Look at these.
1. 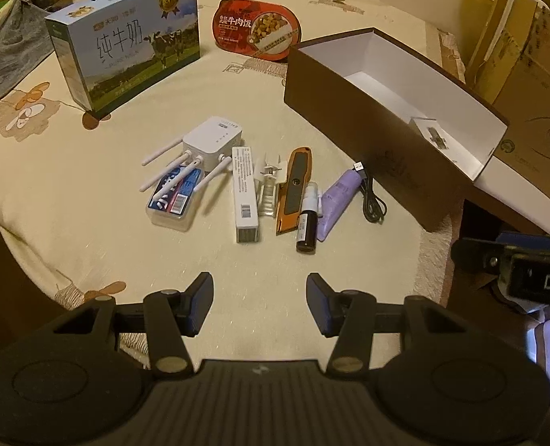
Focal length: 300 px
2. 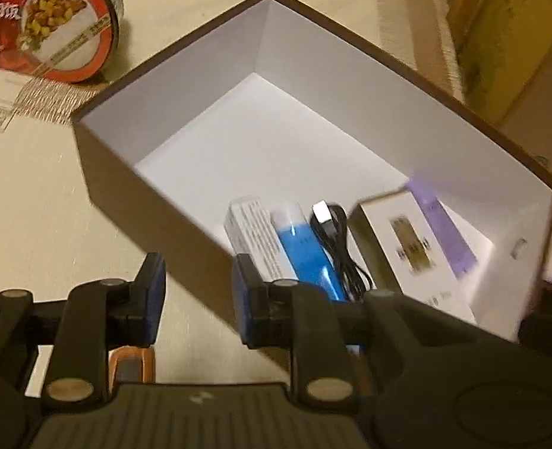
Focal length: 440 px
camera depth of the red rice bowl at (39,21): 376 mm
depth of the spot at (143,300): 107 mm
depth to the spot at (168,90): 361 mm
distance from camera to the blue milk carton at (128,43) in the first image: 414 mm
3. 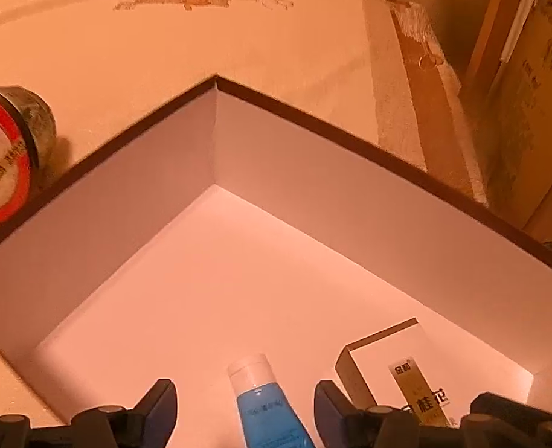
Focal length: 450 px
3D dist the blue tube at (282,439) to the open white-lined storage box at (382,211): 175 mm
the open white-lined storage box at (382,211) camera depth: 327 mm
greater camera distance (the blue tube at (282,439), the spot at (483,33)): the spot at (483,33)
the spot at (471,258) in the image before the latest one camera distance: 430 mm
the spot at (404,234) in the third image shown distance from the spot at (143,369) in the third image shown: 215 mm
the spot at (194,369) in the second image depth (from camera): 333 mm
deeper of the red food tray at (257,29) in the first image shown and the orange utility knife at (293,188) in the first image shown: the red food tray
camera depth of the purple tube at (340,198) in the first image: 400 mm
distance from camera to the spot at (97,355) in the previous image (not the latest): 72 mm
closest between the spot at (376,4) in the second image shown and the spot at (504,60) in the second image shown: the spot at (504,60) in the second image shown
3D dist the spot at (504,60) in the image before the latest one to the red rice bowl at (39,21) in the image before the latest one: 581 mm
